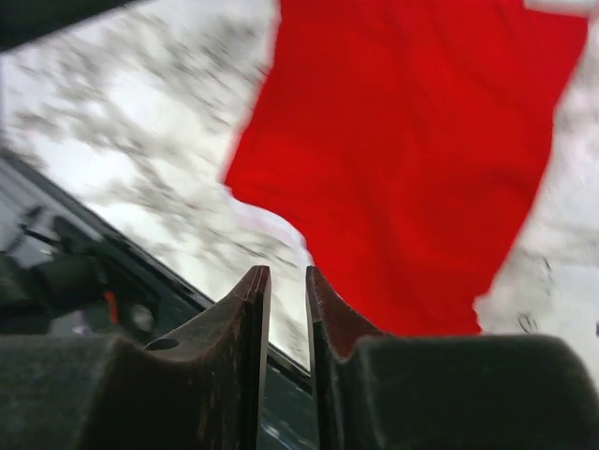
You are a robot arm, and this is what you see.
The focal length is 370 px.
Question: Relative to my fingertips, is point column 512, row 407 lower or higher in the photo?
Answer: lower

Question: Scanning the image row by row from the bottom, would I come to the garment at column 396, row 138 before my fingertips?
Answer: no

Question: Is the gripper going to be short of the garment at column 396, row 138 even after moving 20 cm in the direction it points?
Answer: no

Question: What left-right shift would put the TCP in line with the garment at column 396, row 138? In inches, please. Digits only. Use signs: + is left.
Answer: -2.3

